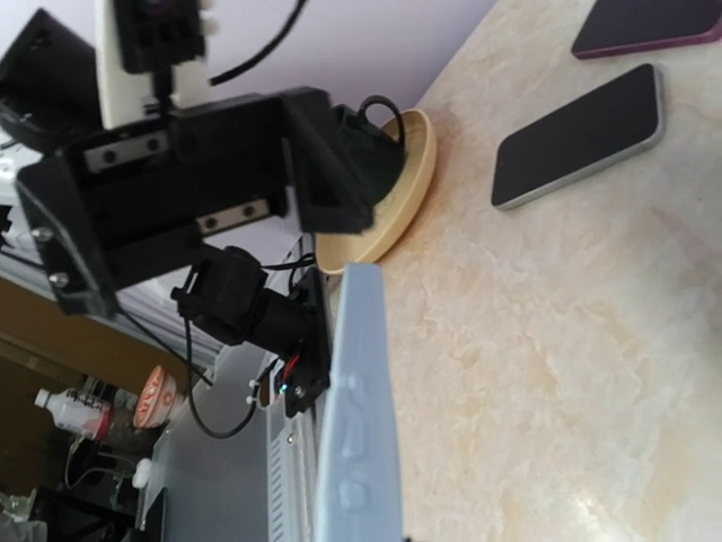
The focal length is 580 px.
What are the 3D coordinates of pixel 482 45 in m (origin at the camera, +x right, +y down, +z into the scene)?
(0.140, -0.249, 0.602)

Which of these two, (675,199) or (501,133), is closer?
(675,199)

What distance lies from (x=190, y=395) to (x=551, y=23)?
653 mm

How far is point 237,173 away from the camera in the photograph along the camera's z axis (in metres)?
0.27

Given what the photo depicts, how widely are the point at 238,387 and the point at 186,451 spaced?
167 mm

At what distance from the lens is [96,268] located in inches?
6.92

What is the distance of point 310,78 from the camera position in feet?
2.26

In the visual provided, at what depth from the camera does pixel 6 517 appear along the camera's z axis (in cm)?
240.3

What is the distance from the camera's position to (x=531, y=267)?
37.9cm

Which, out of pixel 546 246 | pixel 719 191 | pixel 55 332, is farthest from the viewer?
pixel 55 332

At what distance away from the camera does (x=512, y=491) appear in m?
0.30

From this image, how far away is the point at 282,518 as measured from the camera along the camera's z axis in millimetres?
497

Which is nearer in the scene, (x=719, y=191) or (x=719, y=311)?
(x=719, y=311)

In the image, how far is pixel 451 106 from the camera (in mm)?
595

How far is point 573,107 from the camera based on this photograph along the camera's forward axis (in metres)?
0.40

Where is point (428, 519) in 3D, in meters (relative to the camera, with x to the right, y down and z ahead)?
(0.047, 0.159, 0.351)

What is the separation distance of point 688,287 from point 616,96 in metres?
0.16

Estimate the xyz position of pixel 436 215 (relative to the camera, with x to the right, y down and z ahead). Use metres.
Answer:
(0.074, -0.052, 0.523)

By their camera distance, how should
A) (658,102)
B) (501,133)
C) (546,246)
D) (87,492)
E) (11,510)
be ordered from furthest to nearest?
1. (87,492)
2. (11,510)
3. (501,133)
4. (546,246)
5. (658,102)

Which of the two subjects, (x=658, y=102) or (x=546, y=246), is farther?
(x=546, y=246)

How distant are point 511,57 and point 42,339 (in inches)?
60.95

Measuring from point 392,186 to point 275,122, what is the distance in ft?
1.20

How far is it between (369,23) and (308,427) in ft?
1.53
